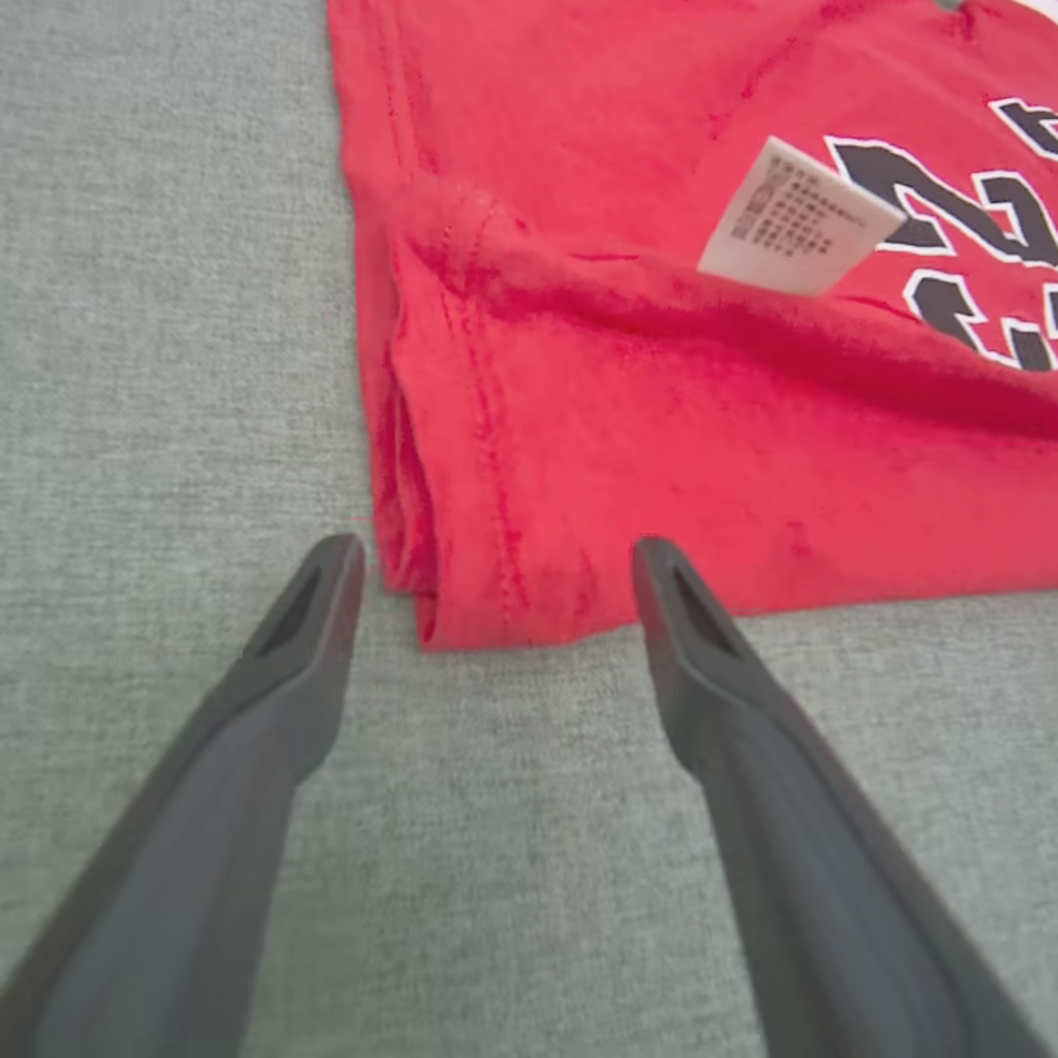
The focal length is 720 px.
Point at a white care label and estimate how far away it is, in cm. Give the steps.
Pixel: (797, 218)
Endpoints: (770, 289), (838, 175)
Size in pixels = √((838 - 770)² + (289 - 175)²) = 133 px
Actual size ≈ 2.6 cm
Distance from the camera = focal length · actual size / size in pixels = 720 · 2.6 / 133 = 14.1 cm
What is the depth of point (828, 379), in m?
0.163
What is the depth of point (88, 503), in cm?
11.7
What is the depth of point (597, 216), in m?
0.166
